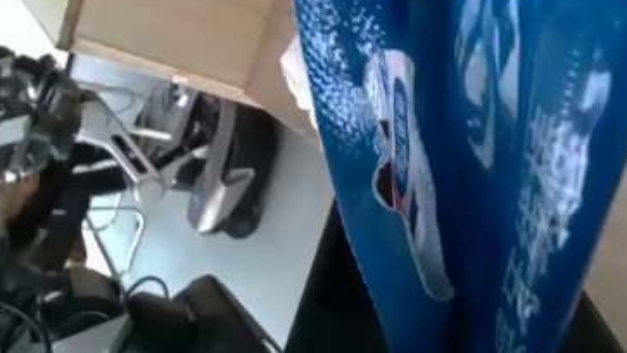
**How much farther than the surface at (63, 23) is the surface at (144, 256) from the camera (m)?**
2.22

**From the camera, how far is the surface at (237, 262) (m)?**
2.22

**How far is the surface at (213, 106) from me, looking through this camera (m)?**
2.19

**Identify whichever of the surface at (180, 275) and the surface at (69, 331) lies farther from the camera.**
surface at (180, 275)

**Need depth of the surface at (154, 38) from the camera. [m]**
0.79

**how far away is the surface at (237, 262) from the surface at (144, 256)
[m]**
0.93

